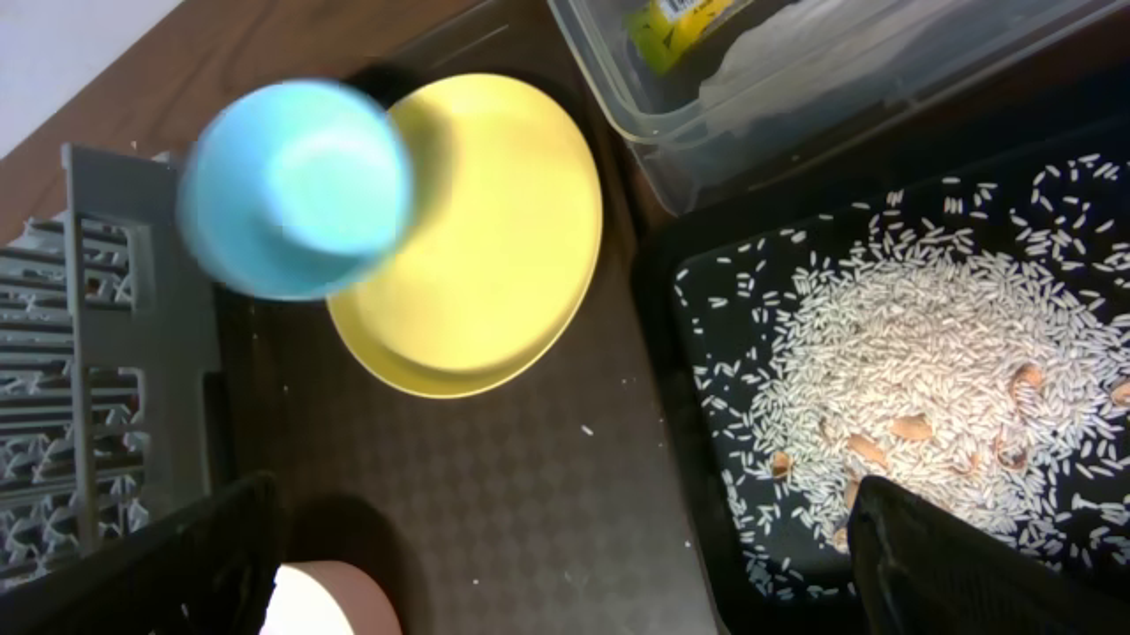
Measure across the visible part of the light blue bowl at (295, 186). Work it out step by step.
Physical span ≈ 12.4 cm
Edge pixels: (294, 82), (294, 298)
Apparent span = 298 - 82 = 216 px
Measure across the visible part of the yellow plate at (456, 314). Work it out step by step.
Physical span ≈ 18.3 cm
Edge pixels: (426, 396), (525, 83)
Apparent span = sqrt((525 - 426)^2 + (396 - 83)^2) = 328 px
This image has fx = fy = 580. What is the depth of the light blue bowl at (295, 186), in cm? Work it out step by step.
Depth = focal length * physical span / apparent span = 580 * 12.4 / 216 = 33.3 cm
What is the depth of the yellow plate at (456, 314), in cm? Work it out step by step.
Depth = focal length * physical span / apparent span = 580 * 18.3 / 328 = 32.4 cm
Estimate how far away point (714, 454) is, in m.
0.272
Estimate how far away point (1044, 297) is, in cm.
22.6
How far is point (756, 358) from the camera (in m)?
0.268
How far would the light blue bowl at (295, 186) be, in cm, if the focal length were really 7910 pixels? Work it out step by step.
Depth = focal length * physical span / apparent span = 7910 * 12.4 / 216 = 454.1 cm
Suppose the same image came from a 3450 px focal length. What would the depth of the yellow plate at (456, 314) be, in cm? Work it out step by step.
Depth = focal length * physical span / apparent span = 3450 * 18.3 / 328 = 192.5 cm
